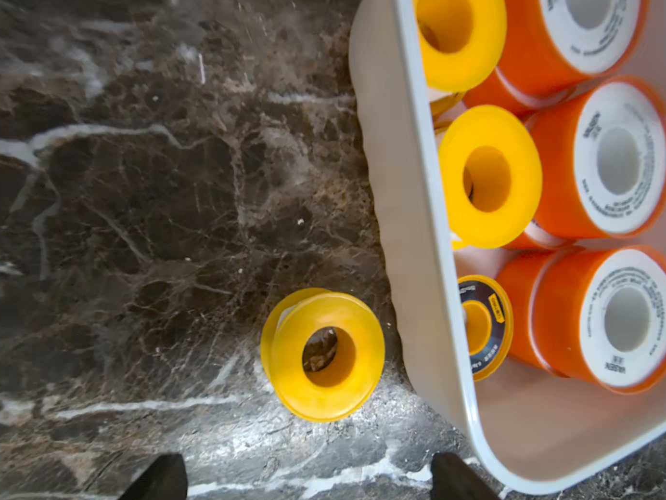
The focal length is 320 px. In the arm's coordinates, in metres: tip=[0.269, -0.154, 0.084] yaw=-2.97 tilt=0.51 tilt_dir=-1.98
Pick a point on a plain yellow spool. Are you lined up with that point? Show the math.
Plain yellow spool: at (324, 395)
Where the gripper would land: (263, 382)
Error right in the image ~ 0.023 m
Error up in the image ~ 0.000 m
Image right, in the arm's axes = (cos(yaw), sin(yaw)) = (cos(-2.97), sin(-2.97)) = (-0.985, -0.171)
Image up, in the arm's axes = (-sin(yaw), cos(yaw)) = (0.171, -0.985)
Move = error right * image right + error up * image up = 0.023 * (-0.985, -0.171) + 0.000 * (0.171, -0.985) = (-0.023, -0.004) m
Target = tip + move = (0.269, -0.154) + (-0.023, -0.004) = (0.246, -0.158) m
Distance to move = sqrt((-0.023)**2 + (-0.004)**2) = 0.023 m
Lined up (within 0.02 m)? 0.023 >= 0.02, so no
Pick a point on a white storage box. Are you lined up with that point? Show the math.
White storage box: at (548, 428)
Where the gripper would land: (263, 382)
Error right in the image ~ 0.142 m
Error up in the image ~ -0.025 m
Image right, in the arm's axes = (cos(yaw), sin(yaw)) = (cos(-2.97), sin(-2.97)) = (-0.985, -0.171)
Image up, in the arm's axes = (-sin(yaw), cos(yaw)) = (0.171, -0.985)
Move = error right * image right + error up * image up = 0.142 * (-0.985, -0.171) + (-0.025) * (0.171, -0.985) = (-0.144, 0.000) m
Target = tip + move = (0.269, -0.154) + (-0.144, 0.000) = (0.125, -0.154) m
Distance to move = sqrt((-0.144)**2 + 0.000**2) = 0.144 m
Lined up (within 0.02 m)? 0.144 >= 0.02, so no
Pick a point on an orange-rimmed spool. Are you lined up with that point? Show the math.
Orange-rimmed spool: at (609, 300)
Where the gripper would land: (263, 382)
Error right in the image ~ 0.167 m
Error up in the image ~ 0.038 m
Image right, in the arm's axes = (cos(yaw), sin(yaw)) = (cos(-2.97), sin(-2.97)) = (-0.985, -0.171)
Image up, in the arm's axes = (-sin(yaw), cos(yaw)) = (0.171, -0.985)
Move = error right * image right + error up * image up = 0.167 * (-0.985, -0.171) + 0.038 * (0.171, -0.985) = (-0.158, -0.066) m
Target = tip + move = (0.269, -0.154) + (-0.158, -0.066) = (0.111, -0.220) m
Distance to move = sqrt((-0.158)**2 + (-0.066)**2) = 0.171 m
Lined up (within 0.02 m)? 0.171 >= 0.02, so no
